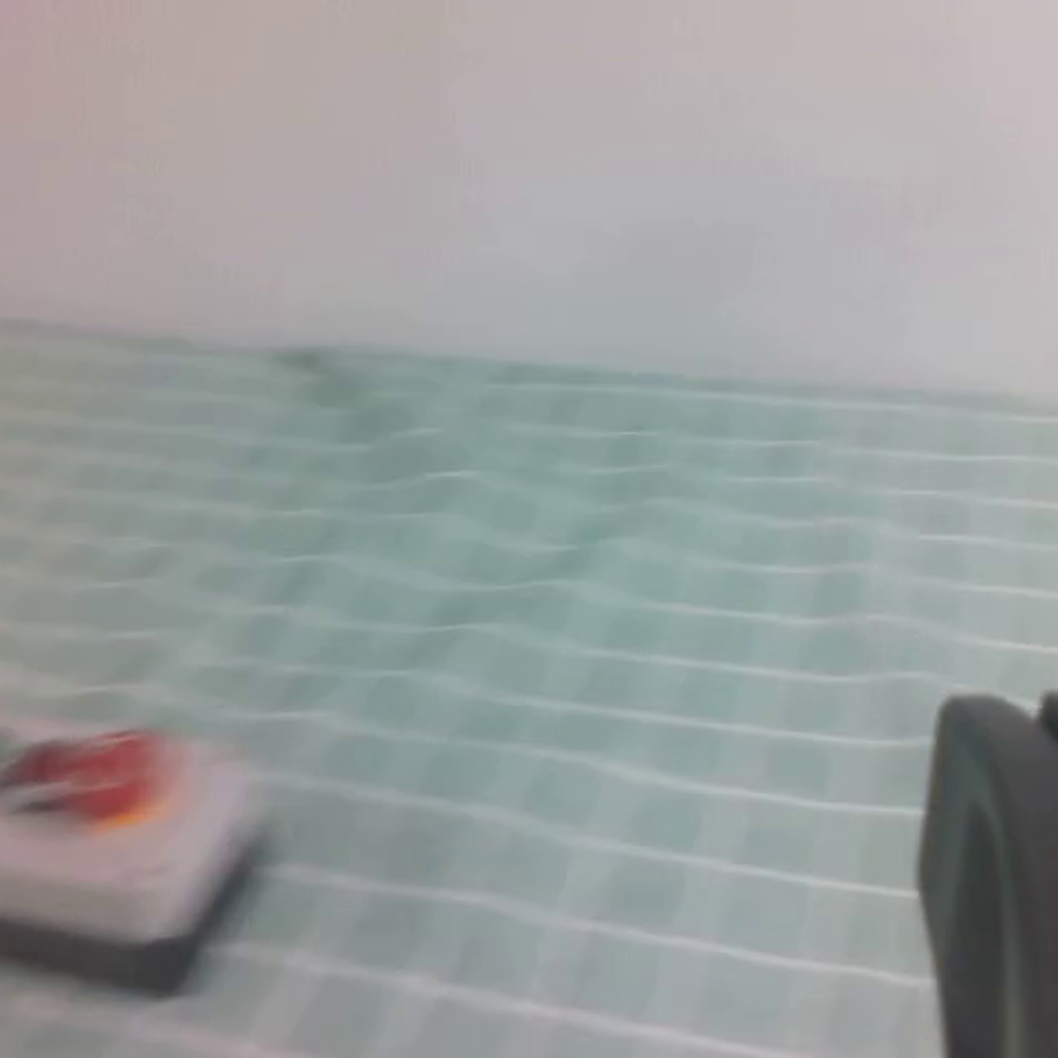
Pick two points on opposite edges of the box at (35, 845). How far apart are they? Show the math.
Real size ≈ 9.2 cm
Edges: (20, 960), (52, 722)
Size in the image = √((52 - 20)² + (960 - 722)²) = 240 px
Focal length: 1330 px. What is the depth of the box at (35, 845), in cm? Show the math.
Distance from the camera = focal length · real size / size in the image = 1330 · 9.2 / 240 = 51.0 cm
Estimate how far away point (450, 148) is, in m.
0.820
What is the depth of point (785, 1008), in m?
0.486
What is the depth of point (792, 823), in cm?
55.4
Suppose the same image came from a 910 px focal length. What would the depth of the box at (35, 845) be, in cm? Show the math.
Distance from the camera = focal length · real size / size in the image = 910 · 9.2 / 240 = 34.9 cm
